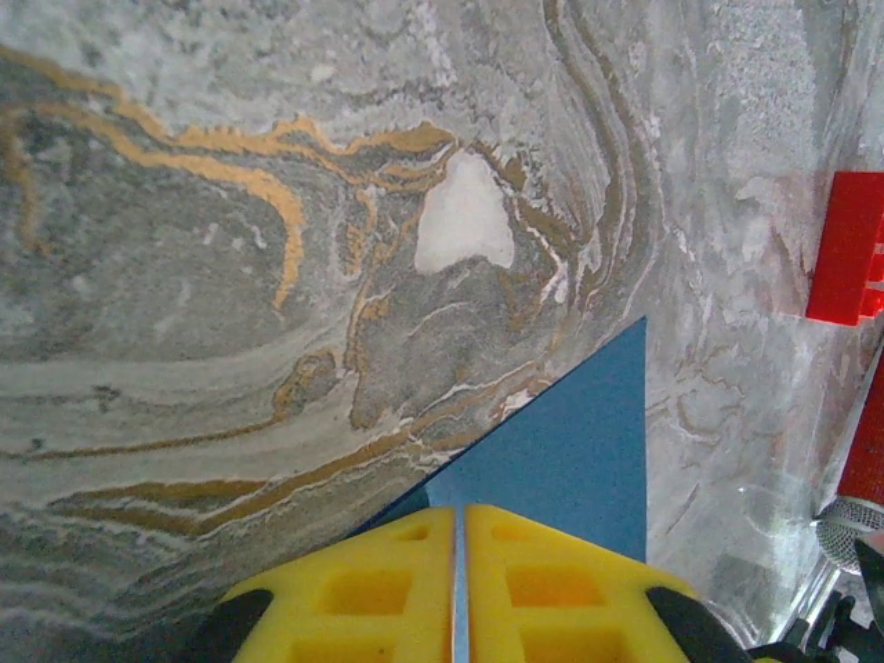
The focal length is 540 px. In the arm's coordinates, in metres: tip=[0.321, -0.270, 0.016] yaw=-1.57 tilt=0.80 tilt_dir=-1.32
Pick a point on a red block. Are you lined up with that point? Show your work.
Red block: at (848, 261)
Spot straight below the gripper: (446, 530)
Offset right in the picture ≈ 0.220 m
Offset up in the picture ≈ 0.027 m
Picture right, in the arm's axes = (cos(yaw), sin(yaw)) = (cos(-1.57), sin(-1.57)) = (0.001, -1.000)
Picture up, in the arm's axes = (-sin(yaw), cos(yaw)) = (1.000, 0.001)
Move = offset right · picture right + offset up · picture up = 0.220 · (0.001, -1.000) + 0.027 · (1.000, 0.001) = (0.027, -0.220) m
Goal = tip + move = (0.321, -0.270) + (0.027, -0.220) = (0.348, -0.490) m
Length of the move = √(0.027² + (-0.220)²) = 0.222 m
Lined up (within 0.02 m)? 0.222 ≥ 0.02, so no
